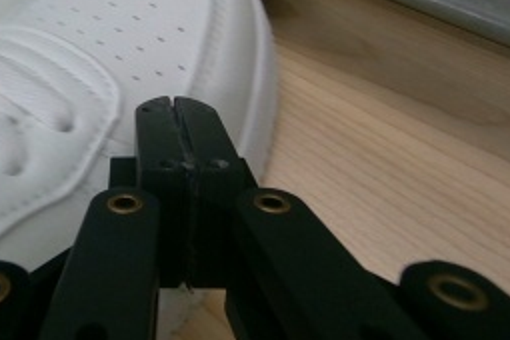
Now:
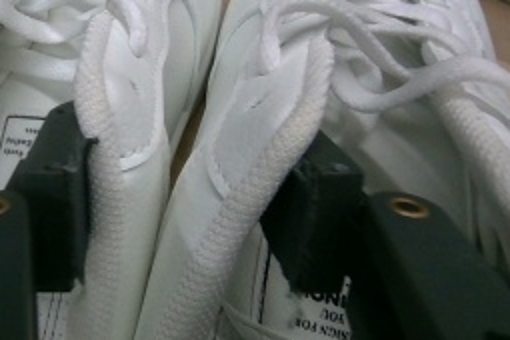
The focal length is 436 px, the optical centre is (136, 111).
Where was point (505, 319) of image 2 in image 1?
on the gripper
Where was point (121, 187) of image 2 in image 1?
out of view
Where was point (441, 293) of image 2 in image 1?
on the gripper
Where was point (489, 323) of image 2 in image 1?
on the gripper
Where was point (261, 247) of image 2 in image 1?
out of view
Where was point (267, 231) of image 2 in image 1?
out of view
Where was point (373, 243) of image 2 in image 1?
on the gripper
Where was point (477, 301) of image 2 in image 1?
on the gripper
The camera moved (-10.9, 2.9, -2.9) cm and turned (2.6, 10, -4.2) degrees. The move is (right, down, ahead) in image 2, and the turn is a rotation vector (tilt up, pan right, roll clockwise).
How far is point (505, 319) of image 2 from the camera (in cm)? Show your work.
Match in image 1: it moves with the camera, so can't triangulate
Depth ≈ 5.0 cm
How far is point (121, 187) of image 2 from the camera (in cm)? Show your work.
Match in image 1: out of view, so can't triangulate
Depth ≈ 8.4 cm
